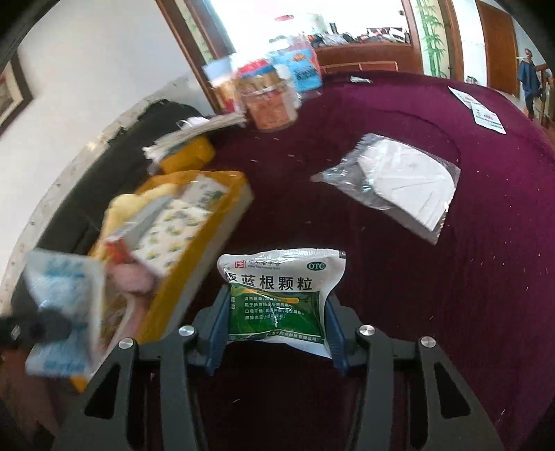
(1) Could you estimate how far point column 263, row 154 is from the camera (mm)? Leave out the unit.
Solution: 304
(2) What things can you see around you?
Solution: I can see a green-and-white sachet, a clear plastic packet with something white in it, a yellow box of assorted items, some jars and a dark table.
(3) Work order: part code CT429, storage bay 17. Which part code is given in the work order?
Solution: The part code in the work order is CT429.
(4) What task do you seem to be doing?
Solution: I seem to be picking up or moving a small sachet at a table, perhaps to sort it with the other items.
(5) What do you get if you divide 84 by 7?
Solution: 12
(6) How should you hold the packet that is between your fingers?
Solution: Gently, without squeezing hard enough to burst it.
